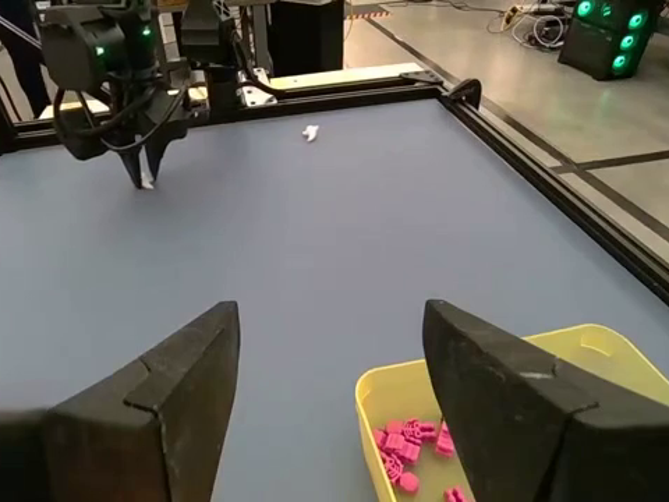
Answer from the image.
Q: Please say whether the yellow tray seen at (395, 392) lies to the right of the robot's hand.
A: yes
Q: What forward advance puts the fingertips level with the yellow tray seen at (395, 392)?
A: 6.1 inches
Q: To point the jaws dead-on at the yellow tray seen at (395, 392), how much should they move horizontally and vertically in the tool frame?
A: 2.3 inches to the right; 5.5 inches down
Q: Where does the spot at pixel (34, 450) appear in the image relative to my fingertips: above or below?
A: below
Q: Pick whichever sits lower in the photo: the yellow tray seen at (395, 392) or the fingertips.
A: the yellow tray seen at (395, 392)
